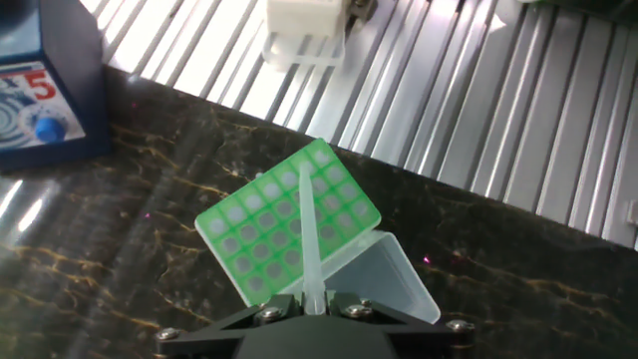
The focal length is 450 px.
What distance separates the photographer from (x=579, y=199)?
1.707 feet

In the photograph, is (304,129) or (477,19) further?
(477,19)

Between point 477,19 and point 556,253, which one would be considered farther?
point 477,19

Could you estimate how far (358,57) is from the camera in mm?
548

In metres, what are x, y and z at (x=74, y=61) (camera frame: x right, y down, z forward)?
(-0.237, -0.109, 0.433)

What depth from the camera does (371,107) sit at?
531mm

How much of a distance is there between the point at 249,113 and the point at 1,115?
0.234 meters

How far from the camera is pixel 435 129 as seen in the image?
1.739ft

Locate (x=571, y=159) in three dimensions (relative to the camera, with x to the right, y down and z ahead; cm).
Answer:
(29.5, -1.9, 53.4)

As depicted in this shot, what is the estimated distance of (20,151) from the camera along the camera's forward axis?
439 millimetres

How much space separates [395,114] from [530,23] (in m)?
0.227

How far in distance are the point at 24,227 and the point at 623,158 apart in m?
0.673

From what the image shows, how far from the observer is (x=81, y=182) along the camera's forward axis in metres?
0.478

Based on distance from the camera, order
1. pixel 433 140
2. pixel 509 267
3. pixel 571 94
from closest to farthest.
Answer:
pixel 509 267, pixel 433 140, pixel 571 94

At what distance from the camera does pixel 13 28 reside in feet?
1.245

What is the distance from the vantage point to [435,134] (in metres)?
0.528

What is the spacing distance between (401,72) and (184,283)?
344mm

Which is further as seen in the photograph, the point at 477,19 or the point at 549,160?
the point at 477,19

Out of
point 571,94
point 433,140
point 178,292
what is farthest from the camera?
point 571,94

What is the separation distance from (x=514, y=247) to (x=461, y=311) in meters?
0.095

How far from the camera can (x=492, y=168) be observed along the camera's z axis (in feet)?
1.713

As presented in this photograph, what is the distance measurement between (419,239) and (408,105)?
160mm

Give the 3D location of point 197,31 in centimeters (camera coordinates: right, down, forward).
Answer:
(-14.8, -17.2, 54.0)
